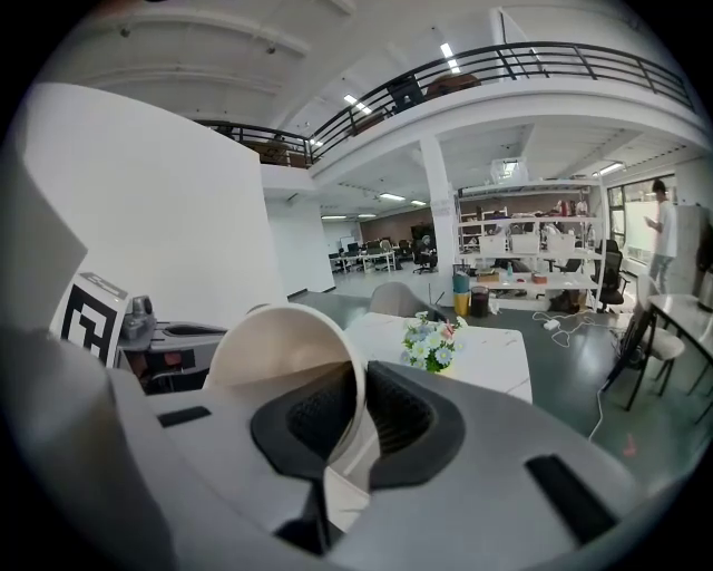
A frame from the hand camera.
Would you say pixel (298, 211) lies more than 8 m from where the camera is?
1) No 2) Yes
Answer: 1) No
Find the real distance, not the image one, between pixel (205, 299) and pixel (420, 247).
1) 1.4 m 2) 5.6 m 3) 0.7 m 4) 2.8 m
Answer: 2) 5.6 m
For this image, is the camera closer to pixel (217, 187) or not, when compared with pixel (420, 247)?
1) Yes 2) No
Answer: 1) Yes
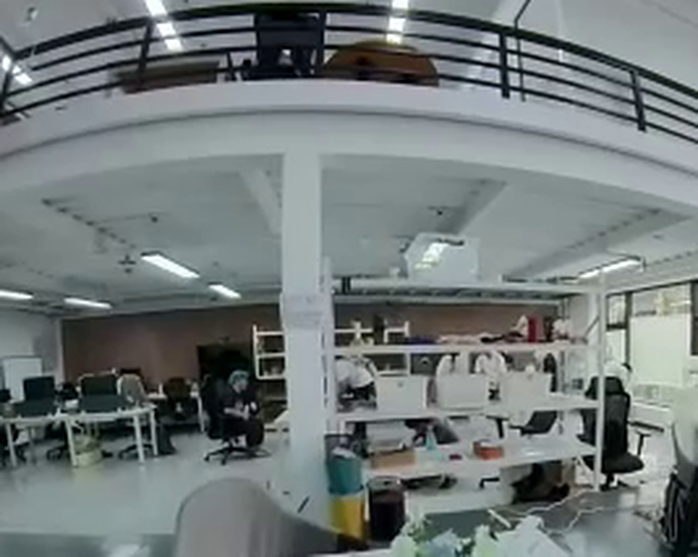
Would you say pixel (257, 445) lies more than 3 m from where the camera is?
1) No 2) Yes
Answer: 2) Yes
Find the real distance, not the image one, between pixel (257, 445) and pixel (129, 247).
1) 2.1 m 2) 4.4 m 3) 1.5 m 4) 3.1 m
Answer: 4) 3.1 m
For this image, is the camera closer to pixel (129, 247) or not, when compared with pixel (150, 474)?
1) Yes 2) No
Answer: 2) No
